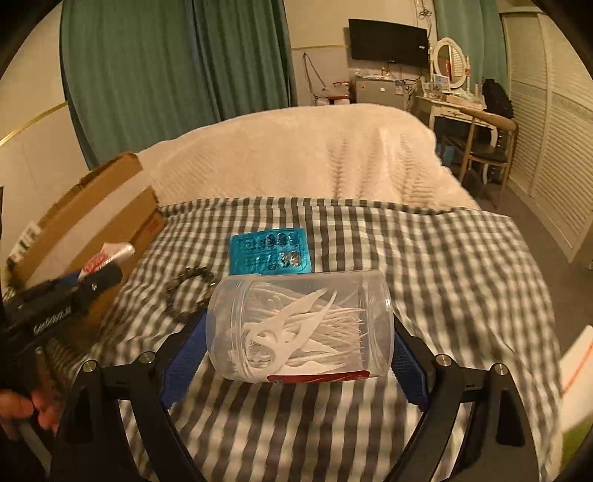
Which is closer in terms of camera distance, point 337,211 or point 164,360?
point 164,360

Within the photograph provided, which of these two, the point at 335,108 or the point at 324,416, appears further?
the point at 335,108

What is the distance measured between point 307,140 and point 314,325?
40.2 centimetres

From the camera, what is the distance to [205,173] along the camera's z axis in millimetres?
391

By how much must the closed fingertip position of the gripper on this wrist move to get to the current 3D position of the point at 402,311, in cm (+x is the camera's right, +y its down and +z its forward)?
(9.7, 2.2, 6.2)

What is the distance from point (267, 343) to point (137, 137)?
164.7 centimetres

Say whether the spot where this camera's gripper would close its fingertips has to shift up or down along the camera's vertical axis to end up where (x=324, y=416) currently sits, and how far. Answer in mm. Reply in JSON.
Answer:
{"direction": "down", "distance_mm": 90}

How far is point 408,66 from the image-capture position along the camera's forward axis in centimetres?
136.7

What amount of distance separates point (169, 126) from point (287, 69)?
3.828ft

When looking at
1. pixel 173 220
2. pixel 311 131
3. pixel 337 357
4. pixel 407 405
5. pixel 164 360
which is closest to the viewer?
pixel 164 360

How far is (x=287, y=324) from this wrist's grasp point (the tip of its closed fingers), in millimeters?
37

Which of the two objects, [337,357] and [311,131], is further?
[311,131]

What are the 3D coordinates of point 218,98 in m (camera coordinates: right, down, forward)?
(-0.802, -1.539, 1.876)

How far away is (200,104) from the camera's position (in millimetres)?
1783

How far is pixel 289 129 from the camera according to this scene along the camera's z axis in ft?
1.430

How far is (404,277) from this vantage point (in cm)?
21.4

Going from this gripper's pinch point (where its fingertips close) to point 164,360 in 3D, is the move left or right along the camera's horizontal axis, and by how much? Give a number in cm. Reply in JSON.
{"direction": "left", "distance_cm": 4.8}

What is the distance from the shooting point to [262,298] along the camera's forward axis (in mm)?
99

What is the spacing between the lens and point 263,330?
9.2 centimetres

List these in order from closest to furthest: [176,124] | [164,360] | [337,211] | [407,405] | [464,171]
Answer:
[164,360], [407,405], [337,211], [464,171], [176,124]

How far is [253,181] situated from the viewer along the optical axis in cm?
35.9

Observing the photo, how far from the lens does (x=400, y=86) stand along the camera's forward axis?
131.3 cm

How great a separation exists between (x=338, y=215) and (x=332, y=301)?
0.191 metres

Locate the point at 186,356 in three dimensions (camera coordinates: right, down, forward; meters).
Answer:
(-0.044, 0.043, 0.076)

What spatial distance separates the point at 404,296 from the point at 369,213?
4.37 inches

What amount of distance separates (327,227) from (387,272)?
0.293 ft

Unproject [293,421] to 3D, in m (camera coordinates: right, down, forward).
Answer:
(-0.002, 0.129, 0.135)
